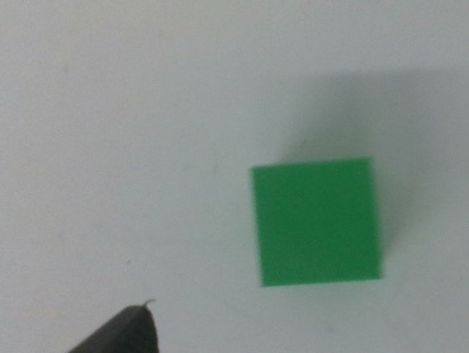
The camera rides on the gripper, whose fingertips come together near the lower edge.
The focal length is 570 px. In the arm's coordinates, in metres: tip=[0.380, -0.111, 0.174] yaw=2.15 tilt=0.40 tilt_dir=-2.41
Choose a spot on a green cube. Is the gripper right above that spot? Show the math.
Green cube: at (317, 219)
Spot straight below the gripper: (347, 273)
Gap right in the image ≈ -0.011 m
Gap up in the image ≈ 0.022 m
Image right, in the arm's axes = (cos(yaw), sin(yaw)) = (cos(2.15), sin(2.15)) = (-0.547, 0.837)
Image up, in the arm's axes = (-sin(yaw), cos(yaw)) = (-0.837, -0.547)
Move = gap right × image right + gap up × image up = -0.011 × (-0.547, 0.837) + 0.022 × (-0.837, -0.547) = (-0.012, -0.021) m
Goal = tip + move = (0.380, -0.111) + (-0.012, -0.021) = (0.368, -0.132) m
Length of the move = √((-0.012)² + (-0.021)²) = 0.024 m
Lined up (within 0.02 m)? 0.024 ≥ 0.02, so no
